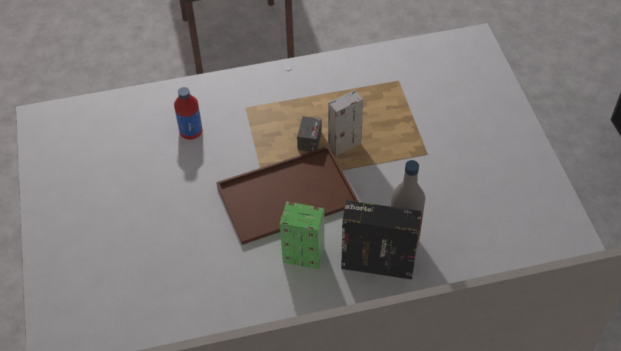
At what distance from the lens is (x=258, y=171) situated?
7.482 ft

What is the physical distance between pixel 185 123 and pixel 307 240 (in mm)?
513

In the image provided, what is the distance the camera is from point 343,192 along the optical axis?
88.40 inches

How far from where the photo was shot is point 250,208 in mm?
2220

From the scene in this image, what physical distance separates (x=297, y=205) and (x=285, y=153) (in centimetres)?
33.1

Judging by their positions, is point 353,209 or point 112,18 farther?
point 112,18

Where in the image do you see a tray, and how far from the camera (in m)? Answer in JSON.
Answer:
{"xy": [280, 185], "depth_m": 2.263}

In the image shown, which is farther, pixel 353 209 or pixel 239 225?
pixel 239 225

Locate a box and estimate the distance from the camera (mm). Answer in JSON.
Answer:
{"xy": [302, 235], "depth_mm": 2012}

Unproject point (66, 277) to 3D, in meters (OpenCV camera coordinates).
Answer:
(-0.577, 0.242, 2.112)

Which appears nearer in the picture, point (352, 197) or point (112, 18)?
point (352, 197)

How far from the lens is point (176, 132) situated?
2.382 metres

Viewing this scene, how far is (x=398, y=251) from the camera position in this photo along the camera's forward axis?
6.587 feet

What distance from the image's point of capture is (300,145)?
231.8 cm

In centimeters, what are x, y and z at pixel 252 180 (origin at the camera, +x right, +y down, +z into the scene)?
(-14.8, 1.2, 227.4)

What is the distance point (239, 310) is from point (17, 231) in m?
1.472

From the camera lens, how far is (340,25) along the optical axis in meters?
3.844

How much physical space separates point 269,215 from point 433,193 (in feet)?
1.359

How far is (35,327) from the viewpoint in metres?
2.033
